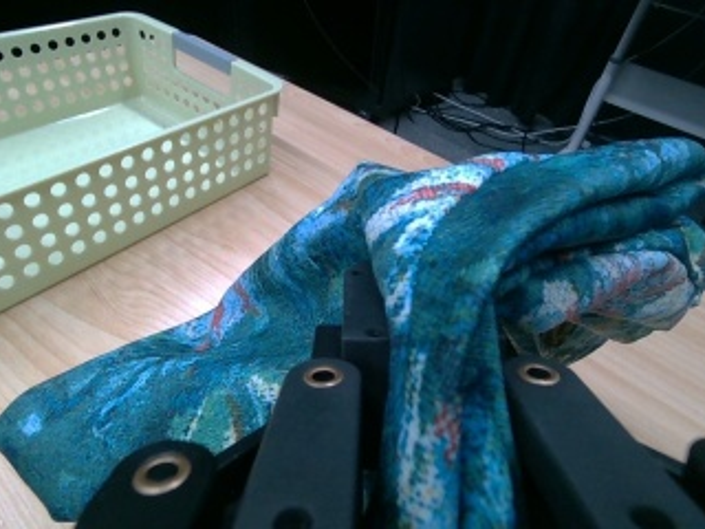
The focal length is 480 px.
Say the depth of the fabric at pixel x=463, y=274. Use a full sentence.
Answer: The camera sees the fabric at pixel x=463, y=274 at a depth of 7.6 cm.
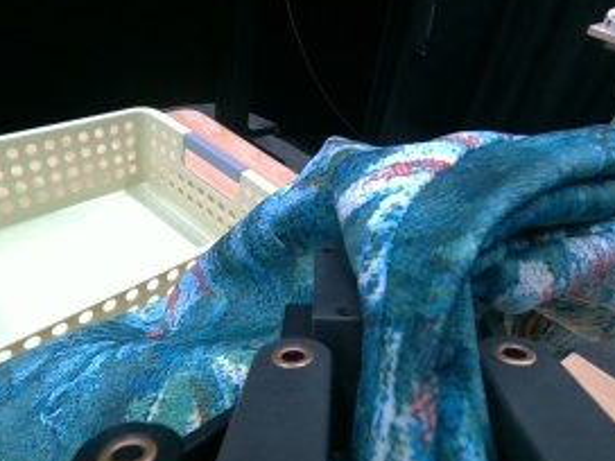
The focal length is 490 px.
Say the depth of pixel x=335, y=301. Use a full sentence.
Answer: The camera sees pixel x=335, y=301 at a depth of 8.4 cm.
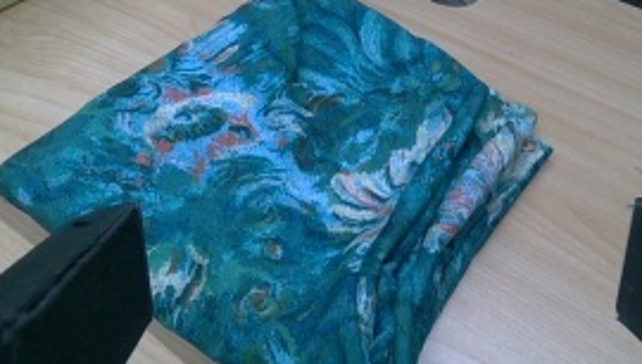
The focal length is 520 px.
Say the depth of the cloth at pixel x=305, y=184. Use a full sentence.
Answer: The camera sees the cloth at pixel x=305, y=184 at a depth of 25.1 cm.
